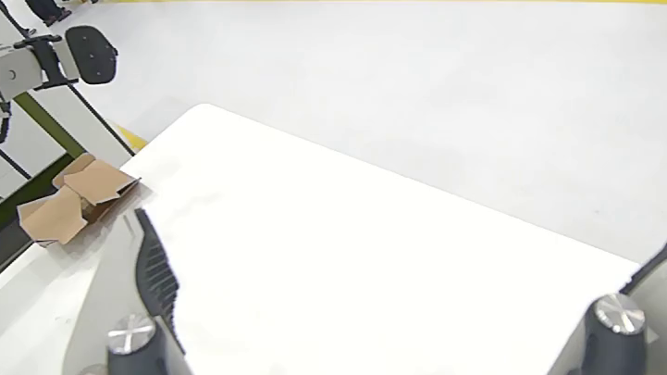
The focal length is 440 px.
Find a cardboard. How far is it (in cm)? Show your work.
Position in the image: (89, 184)
Edges: (30, 236), (114, 166)
Size in the image = √((114 - 30)² + (236 - 166)²) = 109 px
Real size ≈ 13.7 cm
Depth = focal length × real size / size in the image = 440 × 13.7 / 109 = 55.3 cm
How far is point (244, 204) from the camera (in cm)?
52.5
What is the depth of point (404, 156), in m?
1.471
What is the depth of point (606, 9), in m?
1.675
